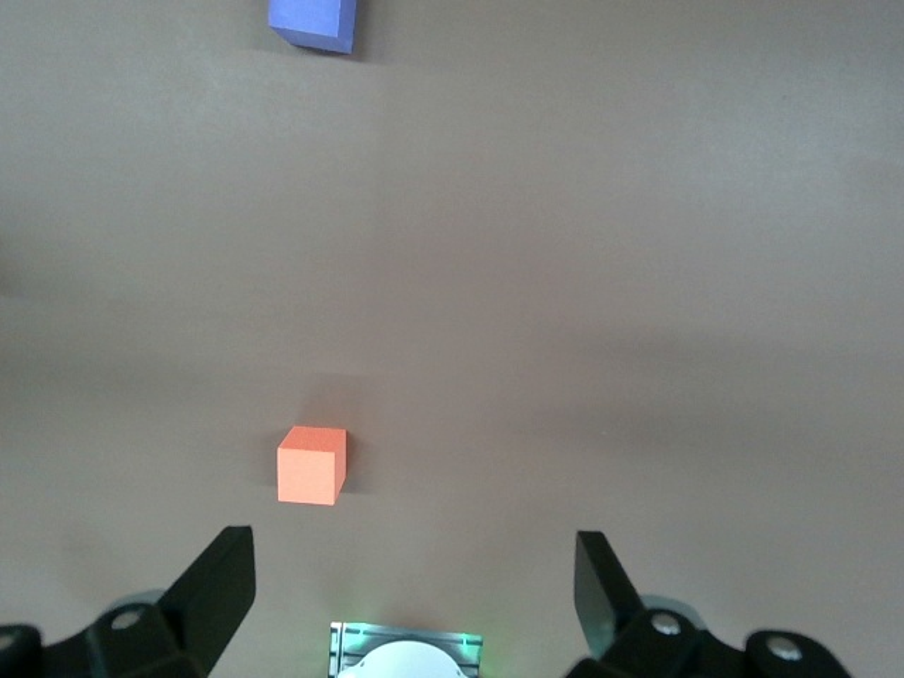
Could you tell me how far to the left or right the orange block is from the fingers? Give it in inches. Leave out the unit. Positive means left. +5.3
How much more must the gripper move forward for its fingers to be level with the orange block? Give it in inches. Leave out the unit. 15.6
